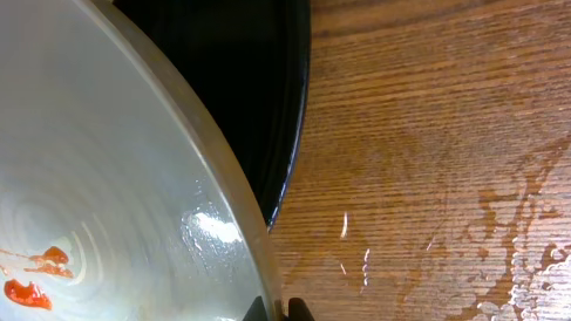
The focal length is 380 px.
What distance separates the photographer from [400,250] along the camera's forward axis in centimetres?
16.4

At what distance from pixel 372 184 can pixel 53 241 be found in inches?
4.80

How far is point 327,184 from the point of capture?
0.552 ft

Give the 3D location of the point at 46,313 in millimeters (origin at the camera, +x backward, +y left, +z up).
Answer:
(-134, 87, -56)

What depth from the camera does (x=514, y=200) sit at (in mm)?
148

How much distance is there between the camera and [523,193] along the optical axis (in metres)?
0.147

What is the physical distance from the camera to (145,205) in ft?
0.354

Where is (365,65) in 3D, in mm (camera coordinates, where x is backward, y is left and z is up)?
(-155, -32, 38)

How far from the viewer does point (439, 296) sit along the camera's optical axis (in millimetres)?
162

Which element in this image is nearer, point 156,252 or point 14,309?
point 156,252

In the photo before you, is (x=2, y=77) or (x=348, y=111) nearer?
(x=2, y=77)

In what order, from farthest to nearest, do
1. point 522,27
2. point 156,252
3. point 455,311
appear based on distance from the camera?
1. point 455,311
2. point 522,27
3. point 156,252

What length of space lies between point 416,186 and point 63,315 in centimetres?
14.3

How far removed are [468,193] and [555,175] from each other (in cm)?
3.0

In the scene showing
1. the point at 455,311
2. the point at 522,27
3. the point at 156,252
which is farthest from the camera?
the point at 455,311

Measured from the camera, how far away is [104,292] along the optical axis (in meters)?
0.122

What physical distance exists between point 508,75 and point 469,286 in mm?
86

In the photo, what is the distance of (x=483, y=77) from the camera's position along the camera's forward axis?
14.4cm

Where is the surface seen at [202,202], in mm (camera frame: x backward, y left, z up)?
(-100, 22, -11)

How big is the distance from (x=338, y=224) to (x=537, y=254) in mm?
79

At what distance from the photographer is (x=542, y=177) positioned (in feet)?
0.473

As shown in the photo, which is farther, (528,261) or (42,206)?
(528,261)

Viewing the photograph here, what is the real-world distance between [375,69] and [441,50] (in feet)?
0.082
